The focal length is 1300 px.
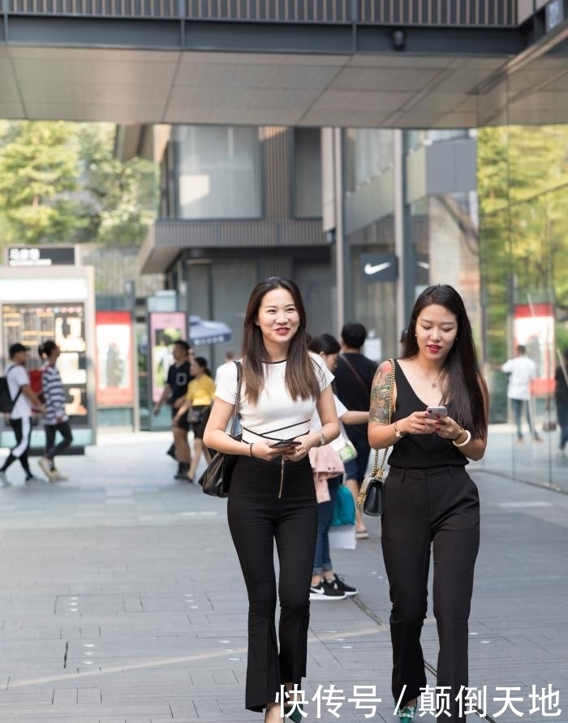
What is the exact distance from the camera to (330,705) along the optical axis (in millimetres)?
5605

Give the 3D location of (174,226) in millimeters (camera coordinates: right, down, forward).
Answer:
(-2931, -3618, 34969)

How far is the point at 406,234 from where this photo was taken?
2478 centimetres

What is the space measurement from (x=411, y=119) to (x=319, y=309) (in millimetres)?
19941

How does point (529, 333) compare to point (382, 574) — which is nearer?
point (382, 574)

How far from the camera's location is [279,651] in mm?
5180

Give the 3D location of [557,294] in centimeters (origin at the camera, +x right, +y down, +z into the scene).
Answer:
(297, -73, 1416)

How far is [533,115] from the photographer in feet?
48.2

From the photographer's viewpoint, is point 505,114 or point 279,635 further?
point 505,114

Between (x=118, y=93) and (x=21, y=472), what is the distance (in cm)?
666

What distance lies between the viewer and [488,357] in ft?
55.1

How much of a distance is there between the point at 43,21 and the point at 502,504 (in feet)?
21.8

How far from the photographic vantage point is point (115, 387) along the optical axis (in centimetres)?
2888

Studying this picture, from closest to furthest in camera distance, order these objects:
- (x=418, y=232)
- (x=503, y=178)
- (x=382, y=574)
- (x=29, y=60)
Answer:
1. (x=382, y=574)
2. (x=29, y=60)
3. (x=503, y=178)
4. (x=418, y=232)

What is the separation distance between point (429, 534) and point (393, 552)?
6.1 inches

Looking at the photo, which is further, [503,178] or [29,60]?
[503,178]

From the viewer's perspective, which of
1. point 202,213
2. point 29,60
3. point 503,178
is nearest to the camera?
point 29,60

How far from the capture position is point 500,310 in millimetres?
16219

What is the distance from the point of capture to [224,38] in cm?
1287

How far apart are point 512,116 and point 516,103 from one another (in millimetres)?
271

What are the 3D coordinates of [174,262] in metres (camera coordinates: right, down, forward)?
(-3.49, -3.14, 41.34)

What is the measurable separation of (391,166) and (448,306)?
2111 cm

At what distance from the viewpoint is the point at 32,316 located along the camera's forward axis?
2200 cm
